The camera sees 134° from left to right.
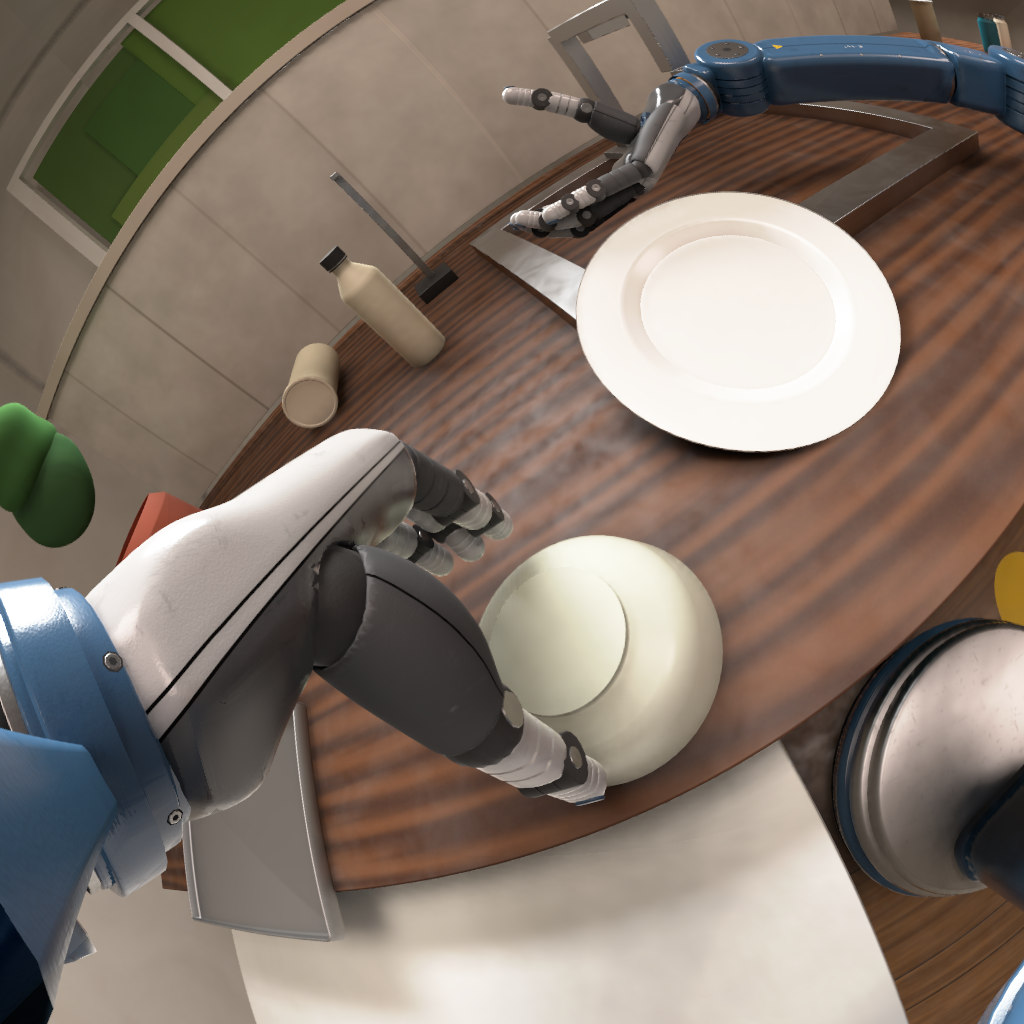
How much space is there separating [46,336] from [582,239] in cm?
248.6

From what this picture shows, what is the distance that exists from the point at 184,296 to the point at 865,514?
3.948ft

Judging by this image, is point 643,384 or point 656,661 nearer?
point 656,661

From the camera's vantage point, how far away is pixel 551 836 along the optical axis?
8.78 inches

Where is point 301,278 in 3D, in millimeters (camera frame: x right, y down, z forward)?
(-475, -527, 814)

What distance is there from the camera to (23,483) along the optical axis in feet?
1.300

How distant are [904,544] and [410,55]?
1.105 metres

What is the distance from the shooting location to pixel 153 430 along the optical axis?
35.29 inches

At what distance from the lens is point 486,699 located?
0.386 feet

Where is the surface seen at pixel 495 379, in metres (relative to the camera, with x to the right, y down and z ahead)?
(-0.019, -0.153, 0.492)

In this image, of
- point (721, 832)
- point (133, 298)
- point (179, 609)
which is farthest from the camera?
point (133, 298)

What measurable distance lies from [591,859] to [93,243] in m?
2.259

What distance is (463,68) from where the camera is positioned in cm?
57.9

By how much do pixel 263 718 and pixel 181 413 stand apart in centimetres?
120.7

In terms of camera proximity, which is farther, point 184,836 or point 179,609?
point 184,836

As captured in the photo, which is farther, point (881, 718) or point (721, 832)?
point (881, 718)

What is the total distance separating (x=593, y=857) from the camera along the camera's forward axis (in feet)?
0.842

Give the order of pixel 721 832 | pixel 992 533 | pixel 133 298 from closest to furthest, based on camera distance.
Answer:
pixel 992 533
pixel 721 832
pixel 133 298

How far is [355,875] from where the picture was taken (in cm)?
27.5

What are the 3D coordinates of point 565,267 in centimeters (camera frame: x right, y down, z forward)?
(6.6, -30.0, 47.9)

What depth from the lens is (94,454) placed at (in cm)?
149.0

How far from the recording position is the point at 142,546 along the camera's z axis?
6.8 cm

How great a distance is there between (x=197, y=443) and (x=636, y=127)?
1.210 meters
